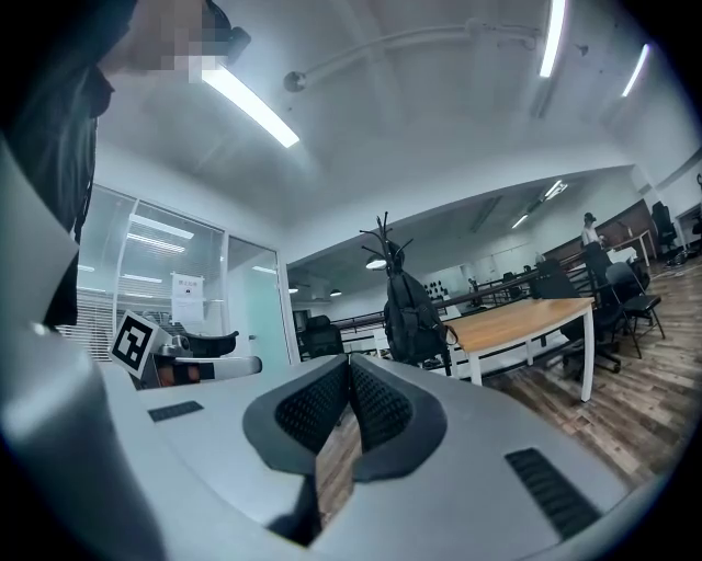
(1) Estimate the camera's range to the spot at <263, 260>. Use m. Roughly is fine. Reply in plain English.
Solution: 2.4 metres from the camera.
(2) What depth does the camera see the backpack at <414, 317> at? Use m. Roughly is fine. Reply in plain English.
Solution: It's roughly 0.8 metres from the lens.
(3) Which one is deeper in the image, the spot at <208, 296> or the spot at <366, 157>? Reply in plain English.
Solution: That's the spot at <366, 157>.
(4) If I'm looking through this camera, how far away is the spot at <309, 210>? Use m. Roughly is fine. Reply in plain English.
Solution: Estimated at 2.7 metres.
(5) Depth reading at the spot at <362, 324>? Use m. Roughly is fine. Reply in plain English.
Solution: Depth: 2.1 metres.
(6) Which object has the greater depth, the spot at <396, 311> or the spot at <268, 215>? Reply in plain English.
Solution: The spot at <268, 215> is the more distant one.
